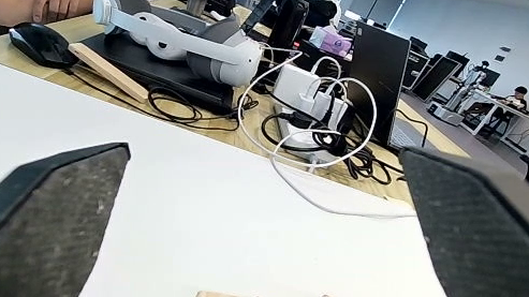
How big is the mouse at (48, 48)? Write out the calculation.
Actual size ≈ 10.3 cm
Edge pixels: (17, 25), (71, 66)
Size in the image = √((71 − 17)² + (66 − 25)²) = 68 px
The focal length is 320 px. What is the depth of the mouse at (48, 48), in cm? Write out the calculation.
Distance from the camera = focal length × actual size ÷ size in the image = 320 × 10.3 ÷ 68 = 48.5 cm
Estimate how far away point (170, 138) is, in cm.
42.4
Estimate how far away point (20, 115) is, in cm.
35.0
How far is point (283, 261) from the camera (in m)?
0.317
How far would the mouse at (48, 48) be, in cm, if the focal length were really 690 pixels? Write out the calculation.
Distance from the camera = focal length × actual size ÷ size in the image = 690 × 10.3 ÷ 68 = 104.5 cm
